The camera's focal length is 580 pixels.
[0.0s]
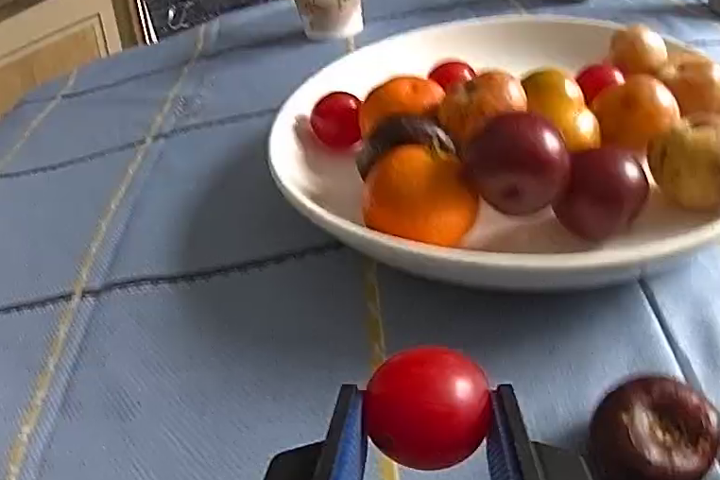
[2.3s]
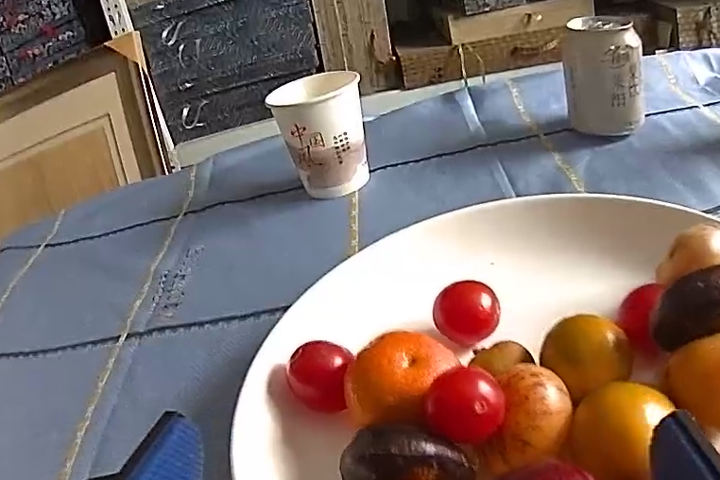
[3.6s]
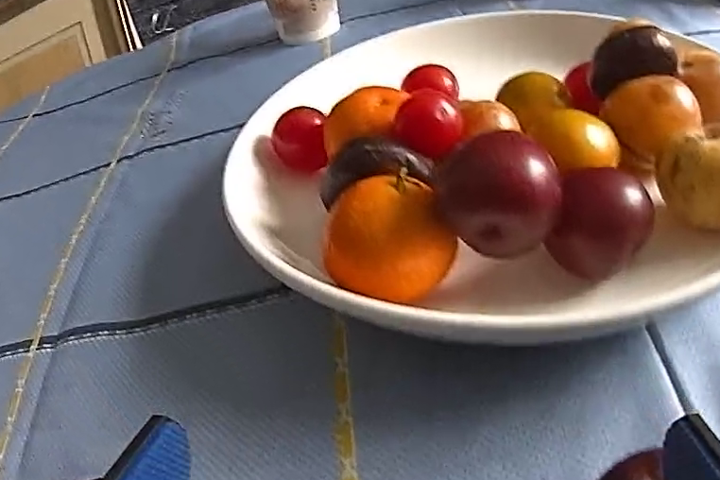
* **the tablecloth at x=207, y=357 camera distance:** 21 centimeters.
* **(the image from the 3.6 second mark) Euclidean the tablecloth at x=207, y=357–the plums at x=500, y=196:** 13 centimeters.
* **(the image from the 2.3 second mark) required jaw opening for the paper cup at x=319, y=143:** 6 centimeters.
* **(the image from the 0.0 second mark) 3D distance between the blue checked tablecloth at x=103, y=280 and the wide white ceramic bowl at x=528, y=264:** 22 centimeters.
